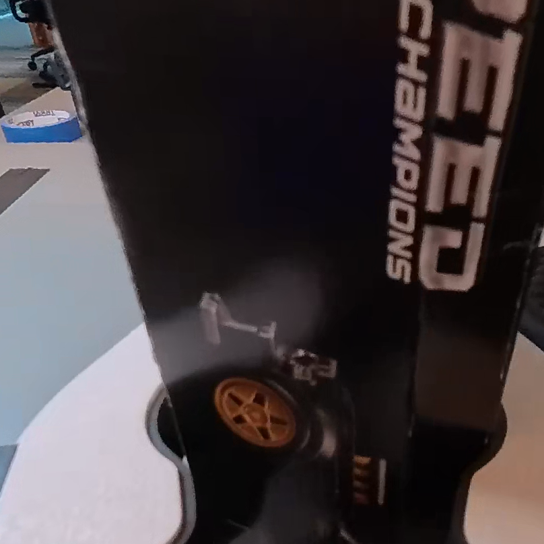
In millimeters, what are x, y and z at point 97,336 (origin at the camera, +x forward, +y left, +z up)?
(382, 116, -49)

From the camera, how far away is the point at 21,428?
30.9 centimetres

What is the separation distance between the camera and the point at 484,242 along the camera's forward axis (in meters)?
0.06

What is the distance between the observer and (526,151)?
55 millimetres

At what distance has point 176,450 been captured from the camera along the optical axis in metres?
0.10

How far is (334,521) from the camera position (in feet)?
0.27

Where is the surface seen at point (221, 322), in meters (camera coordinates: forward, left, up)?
(0.074, 0.006, -0.008)

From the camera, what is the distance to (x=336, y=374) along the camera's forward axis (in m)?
0.07

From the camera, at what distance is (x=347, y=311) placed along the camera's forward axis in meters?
0.07

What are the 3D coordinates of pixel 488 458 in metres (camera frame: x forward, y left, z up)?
(0.079, -0.034, -0.030)

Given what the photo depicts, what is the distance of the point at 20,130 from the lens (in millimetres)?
772

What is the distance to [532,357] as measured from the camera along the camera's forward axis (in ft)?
0.34
